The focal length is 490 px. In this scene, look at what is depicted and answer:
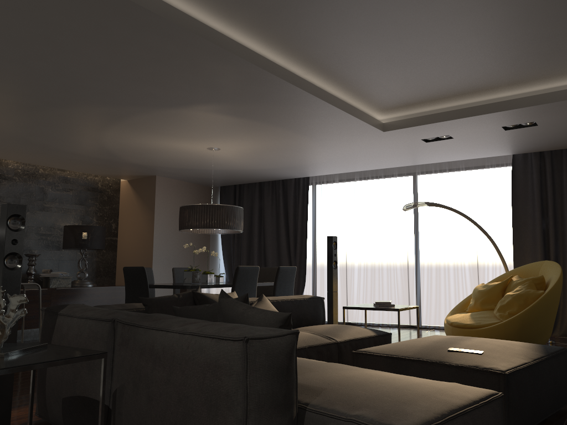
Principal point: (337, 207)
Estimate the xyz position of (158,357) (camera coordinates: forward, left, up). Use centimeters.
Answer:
(205, 75, -63)

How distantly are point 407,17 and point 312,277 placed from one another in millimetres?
5809

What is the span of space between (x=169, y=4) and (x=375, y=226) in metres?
5.56

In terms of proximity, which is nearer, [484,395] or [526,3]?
[484,395]

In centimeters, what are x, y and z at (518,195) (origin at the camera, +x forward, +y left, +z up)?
(686, -255, 18)

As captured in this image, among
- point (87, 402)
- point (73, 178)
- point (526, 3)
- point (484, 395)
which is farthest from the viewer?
point (73, 178)

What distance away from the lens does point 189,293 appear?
11.7 feet

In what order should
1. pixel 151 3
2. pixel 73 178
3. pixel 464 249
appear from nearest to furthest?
1. pixel 151 3
2. pixel 464 249
3. pixel 73 178

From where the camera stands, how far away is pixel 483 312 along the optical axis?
5.14 m

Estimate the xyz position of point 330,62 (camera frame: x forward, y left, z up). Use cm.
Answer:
(420, 6, 125)

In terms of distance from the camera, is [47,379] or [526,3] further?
[526,3]

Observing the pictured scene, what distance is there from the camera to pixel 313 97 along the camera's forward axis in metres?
4.51

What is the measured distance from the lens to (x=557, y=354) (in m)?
3.12

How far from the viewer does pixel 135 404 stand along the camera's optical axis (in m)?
2.08

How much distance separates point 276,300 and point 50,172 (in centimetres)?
533

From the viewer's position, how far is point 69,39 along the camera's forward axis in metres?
3.36

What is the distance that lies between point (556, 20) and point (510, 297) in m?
2.60

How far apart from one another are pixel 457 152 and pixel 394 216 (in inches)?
68.5

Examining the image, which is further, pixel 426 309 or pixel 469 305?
pixel 426 309

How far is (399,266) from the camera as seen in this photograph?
789 cm

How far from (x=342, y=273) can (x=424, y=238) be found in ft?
5.11

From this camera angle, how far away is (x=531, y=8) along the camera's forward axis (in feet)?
11.0

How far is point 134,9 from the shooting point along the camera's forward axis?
2.98 m
